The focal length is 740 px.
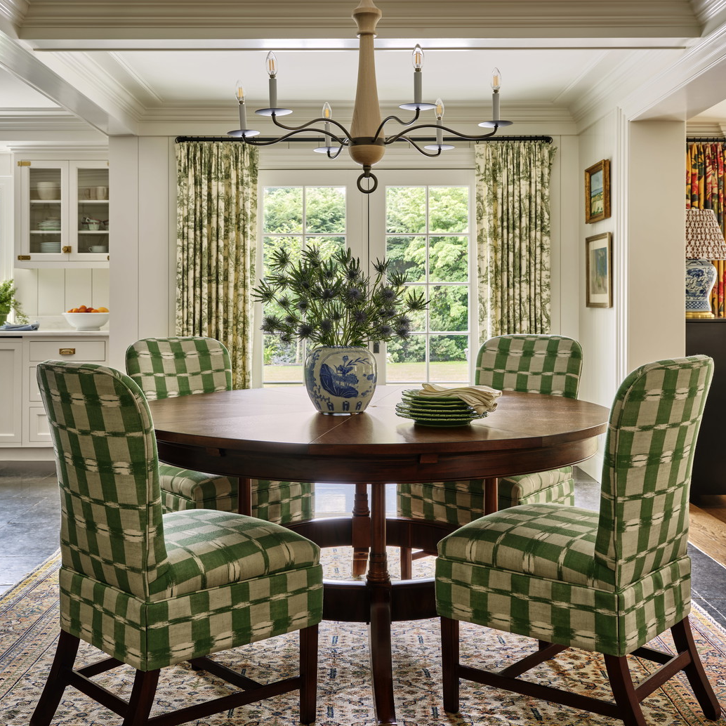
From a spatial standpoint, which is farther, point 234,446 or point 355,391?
point 355,391

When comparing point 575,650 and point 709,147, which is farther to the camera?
point 709,147

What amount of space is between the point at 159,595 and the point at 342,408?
836 millimetres

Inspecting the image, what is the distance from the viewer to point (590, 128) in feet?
17.0

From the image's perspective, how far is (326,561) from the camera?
3.41 metres

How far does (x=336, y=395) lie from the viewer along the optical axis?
2.26 meters

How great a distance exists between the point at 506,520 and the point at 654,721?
2.24 feet

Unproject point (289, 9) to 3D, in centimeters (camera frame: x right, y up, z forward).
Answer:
(-35, 168, 353)

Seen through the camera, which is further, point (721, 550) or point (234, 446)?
point (721, 550)

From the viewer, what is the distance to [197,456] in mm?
1926

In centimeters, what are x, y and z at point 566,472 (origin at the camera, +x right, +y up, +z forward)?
(83, -45, 300)

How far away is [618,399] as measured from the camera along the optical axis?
66.0 inches

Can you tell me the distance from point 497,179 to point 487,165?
13 centimetres

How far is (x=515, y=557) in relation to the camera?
5.95 feet

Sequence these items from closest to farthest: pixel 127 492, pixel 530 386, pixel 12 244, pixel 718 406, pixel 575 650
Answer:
1. pixel 127 492
2. pixel 575 650
3. pixel 530 386
4. pixel 718 406
5. pixel 12 244

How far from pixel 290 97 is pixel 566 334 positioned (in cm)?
267

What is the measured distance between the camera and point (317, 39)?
361cm

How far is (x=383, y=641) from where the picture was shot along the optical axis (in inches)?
84.7

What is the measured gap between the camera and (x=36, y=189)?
596 cm

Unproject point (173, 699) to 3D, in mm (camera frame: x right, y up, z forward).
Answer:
(-546, -969, 2122)

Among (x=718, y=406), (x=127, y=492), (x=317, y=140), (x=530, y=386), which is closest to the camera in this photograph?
(x=127, y=492)

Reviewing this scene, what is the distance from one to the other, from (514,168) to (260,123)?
6.25ft

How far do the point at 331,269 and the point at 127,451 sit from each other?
0.87m
